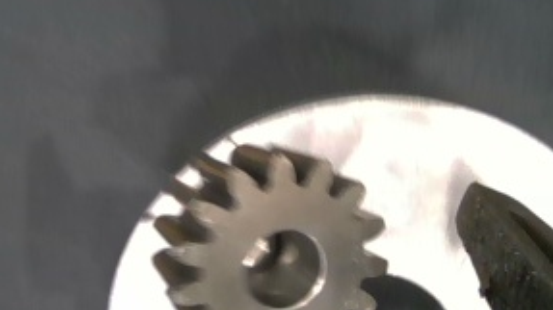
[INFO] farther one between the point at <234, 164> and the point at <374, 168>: the point at <374, 168>
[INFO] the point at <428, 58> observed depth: 16.2 centimeters
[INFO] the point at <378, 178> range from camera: 15.7 centimeters
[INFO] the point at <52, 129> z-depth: 15.9 centimeters
